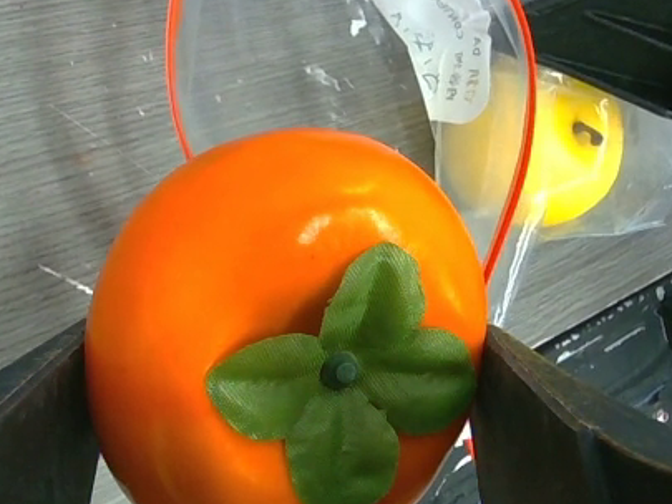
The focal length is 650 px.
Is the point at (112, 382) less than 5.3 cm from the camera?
nope

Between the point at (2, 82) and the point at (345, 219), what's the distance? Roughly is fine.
roughly 18 cm

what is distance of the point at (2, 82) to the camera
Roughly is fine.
roughly 23 cm

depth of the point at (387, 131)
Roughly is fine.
roughly 32 cm

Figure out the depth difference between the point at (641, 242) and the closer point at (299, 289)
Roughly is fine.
roughly 31 cm

